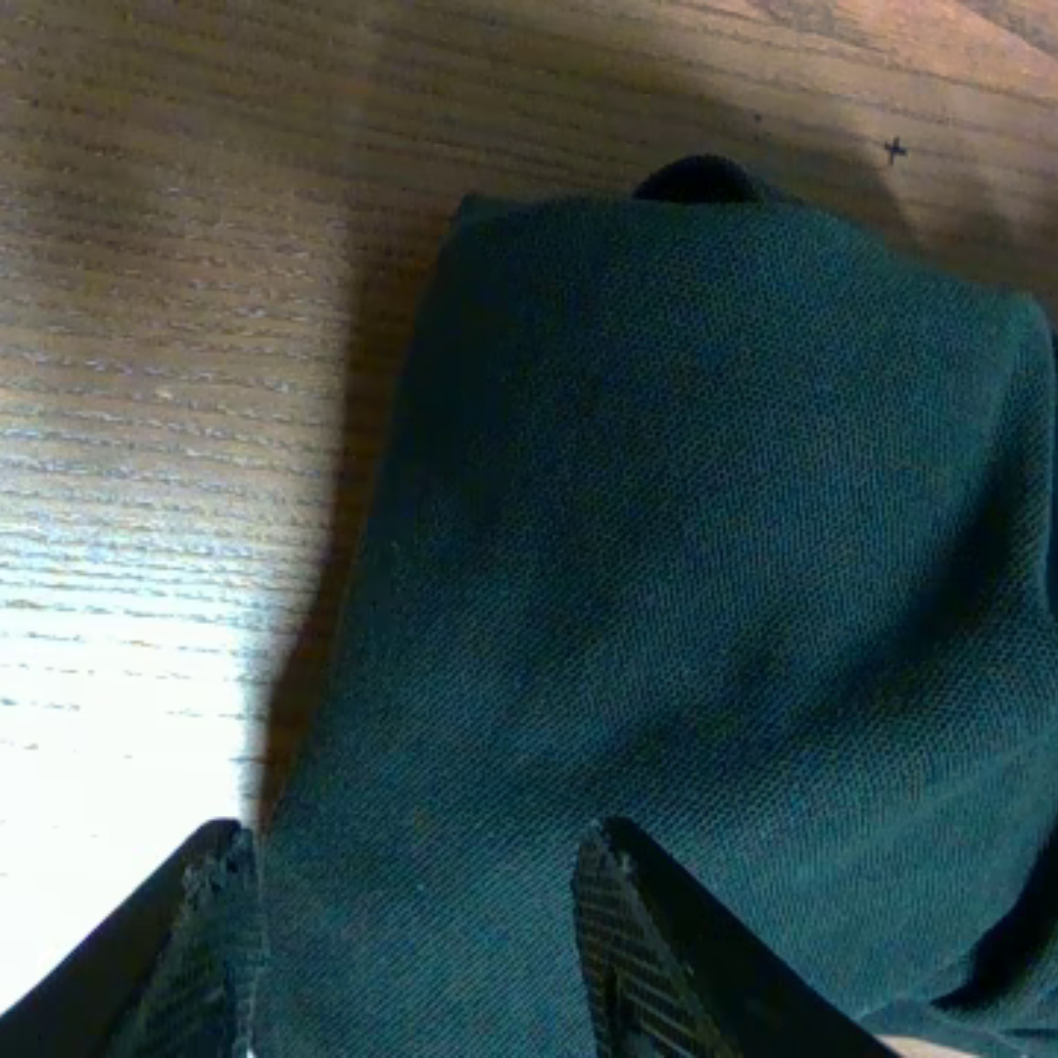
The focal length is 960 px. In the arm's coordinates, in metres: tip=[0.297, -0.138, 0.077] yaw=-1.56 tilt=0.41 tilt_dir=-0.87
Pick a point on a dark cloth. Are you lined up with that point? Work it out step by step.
Dark cloth: pixel (841, 562)
Going straight down, the gripper lands at: (268, 621)
Offset right in the picture ≈ 0.070 m
Offset up in the picture ≈ 0.021 m
Picture right, in the arm's axes = (cos(yaw), sin(yaw)) = (cos(-1.56), sin(-1.56)) = (0.011, -1.000)
Picture up, in the arm's axes = (-sin(yaw), cos(yaw)) = (1.000, 0.011)
Move = offset right × picture right + offset up × picture up = 0.070 × (0.011, -1.000) + 0.021 × (1.000, 0.011) = (0.022, -0.070) m
Target = tip + move = (0.297, -0.138) + (0.022, -0.070) = (0.319, -0.208) m
Distance to move = √(0.022² + (-0.070)²) = 0.073 m
Lined up (within 0.02 m)? 0.073 ≥ 0.02, so no
